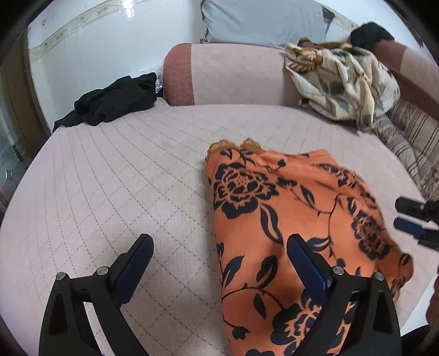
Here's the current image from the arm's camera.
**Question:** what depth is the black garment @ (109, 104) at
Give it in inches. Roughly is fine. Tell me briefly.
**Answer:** It's roughly 14 inches from the lens.

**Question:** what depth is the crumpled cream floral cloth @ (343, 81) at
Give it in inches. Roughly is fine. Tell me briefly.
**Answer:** It's roughly 12 inches from the lens.

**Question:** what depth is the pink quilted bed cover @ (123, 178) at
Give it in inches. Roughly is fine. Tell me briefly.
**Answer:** It's roughly 10 inches from the lens.

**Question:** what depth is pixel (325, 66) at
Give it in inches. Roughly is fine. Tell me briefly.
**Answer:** It's roughly 13 inches from the lens.

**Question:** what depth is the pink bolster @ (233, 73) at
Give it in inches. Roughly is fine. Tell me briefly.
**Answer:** It's roughly 17 inches from the lens.

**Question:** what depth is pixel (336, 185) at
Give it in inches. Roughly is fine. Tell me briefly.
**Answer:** It's roughly 7 inches from the lens.

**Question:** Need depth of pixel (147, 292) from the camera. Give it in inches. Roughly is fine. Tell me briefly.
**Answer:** 5 inches, roughly.

